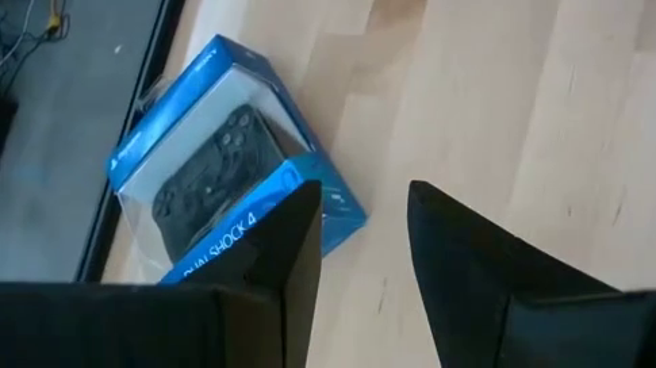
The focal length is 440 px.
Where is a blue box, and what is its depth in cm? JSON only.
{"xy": [225, 186], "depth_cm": 34.7}
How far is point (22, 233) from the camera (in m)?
2.05
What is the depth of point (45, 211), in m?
2.00
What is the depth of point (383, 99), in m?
0.35
